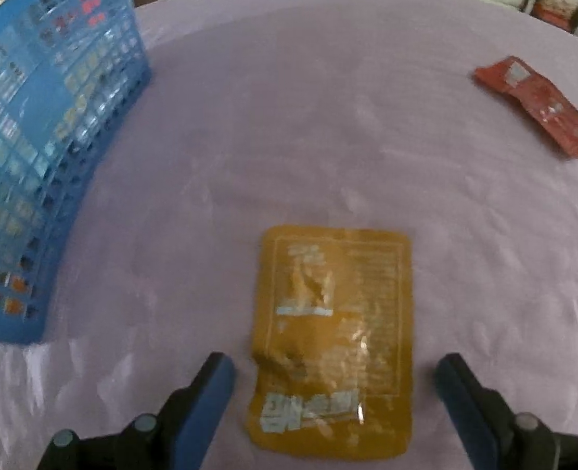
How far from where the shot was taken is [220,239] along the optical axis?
136mm

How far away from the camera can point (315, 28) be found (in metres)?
0.208

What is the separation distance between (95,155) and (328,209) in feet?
0.463

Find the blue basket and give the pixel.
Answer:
(21,154)

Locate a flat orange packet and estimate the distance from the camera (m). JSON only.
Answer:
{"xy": [333, 341], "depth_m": 0.109}

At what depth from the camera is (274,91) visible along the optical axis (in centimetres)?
17.5

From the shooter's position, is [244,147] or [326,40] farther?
[326,40]

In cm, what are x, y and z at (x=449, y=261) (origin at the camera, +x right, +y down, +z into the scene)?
(6.6, 1.0, 11.9)

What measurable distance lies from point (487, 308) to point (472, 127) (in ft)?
0.335

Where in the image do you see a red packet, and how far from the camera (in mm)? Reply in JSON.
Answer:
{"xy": [536, 104], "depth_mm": 148}

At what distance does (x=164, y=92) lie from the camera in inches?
7.59

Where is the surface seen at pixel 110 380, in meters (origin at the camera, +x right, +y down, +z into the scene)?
(-0.083, 0.061, 0.116)

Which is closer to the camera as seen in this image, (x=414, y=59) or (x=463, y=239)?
(x=463, y=239)

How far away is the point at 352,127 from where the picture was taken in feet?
0.509

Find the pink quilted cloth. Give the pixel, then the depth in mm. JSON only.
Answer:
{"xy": [489, 258], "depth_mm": 117}

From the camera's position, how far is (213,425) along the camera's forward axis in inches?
3.40

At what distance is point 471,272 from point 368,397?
6.6cm

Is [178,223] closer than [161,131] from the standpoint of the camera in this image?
Yes

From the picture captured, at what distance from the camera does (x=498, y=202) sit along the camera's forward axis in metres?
0.128

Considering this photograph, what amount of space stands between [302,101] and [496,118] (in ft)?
0.376

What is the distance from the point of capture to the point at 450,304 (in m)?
0.111
